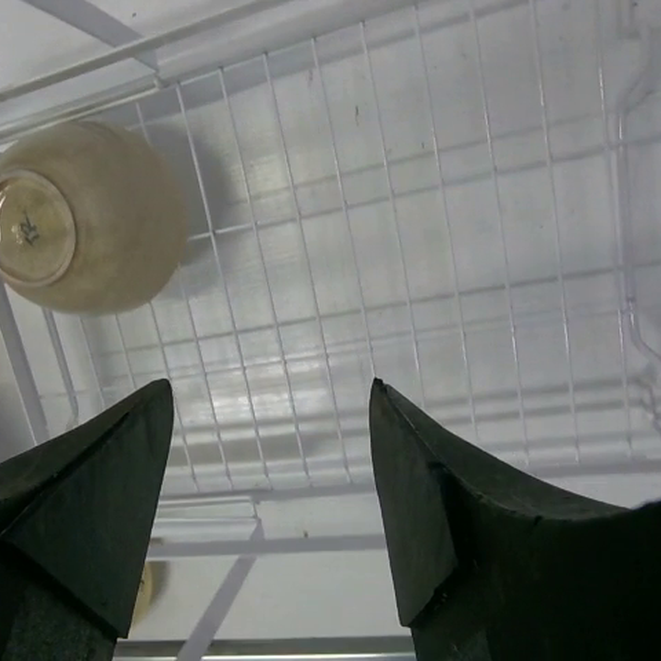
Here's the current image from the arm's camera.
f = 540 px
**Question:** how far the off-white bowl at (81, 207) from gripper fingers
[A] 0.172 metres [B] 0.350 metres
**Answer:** A

